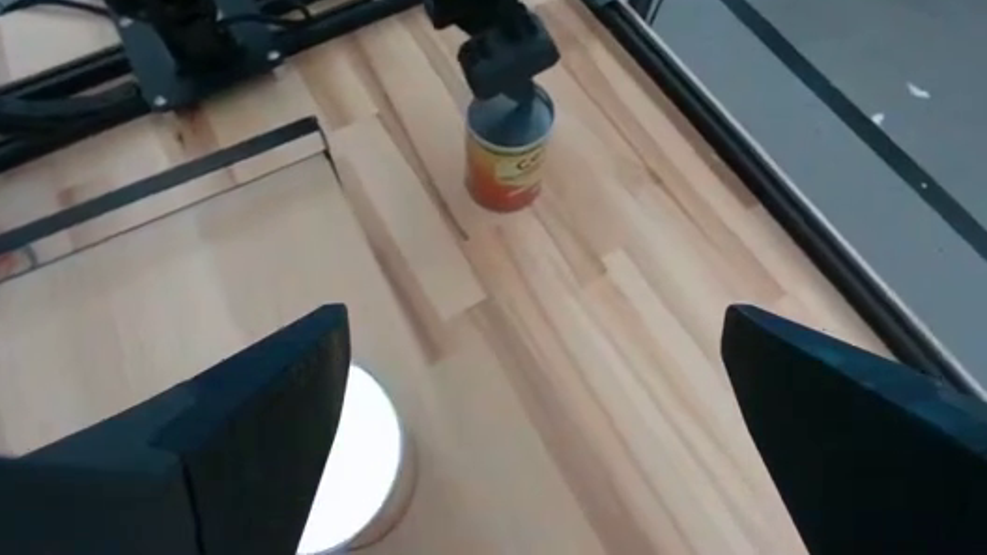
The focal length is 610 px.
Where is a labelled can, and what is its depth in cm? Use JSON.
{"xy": [513, 122], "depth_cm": 44.0}
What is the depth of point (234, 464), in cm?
6.6
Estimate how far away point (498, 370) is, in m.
0.46
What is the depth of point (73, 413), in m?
0.30
